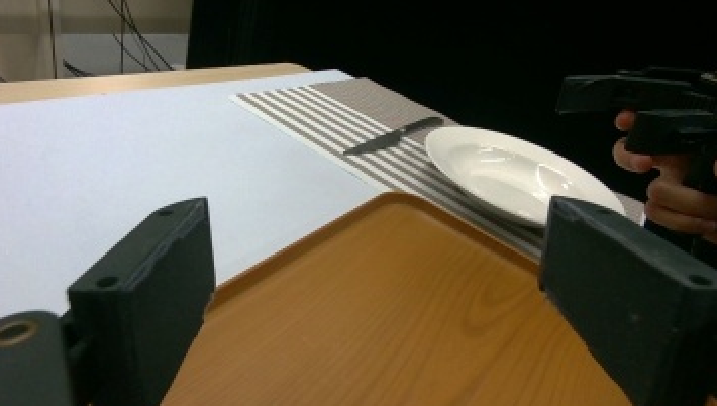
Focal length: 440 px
Which lies at a shorter distance from the camera: the surface at (310, 215) or the surface at (481, 380)? It's the surface at (481, 380).
Where in the image do you see the tray, and how far from the camera (in centimetres)? (441, 281), 32.8 cm
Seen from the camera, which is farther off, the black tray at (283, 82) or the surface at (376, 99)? There isn't a black tray in this view.
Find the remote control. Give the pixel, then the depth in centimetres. I'd need a view that shows the remote control, and this one doesn't.
please estimate depth for the surface at (342, 350)
In centimetres, please. Close to 25.1 cm.
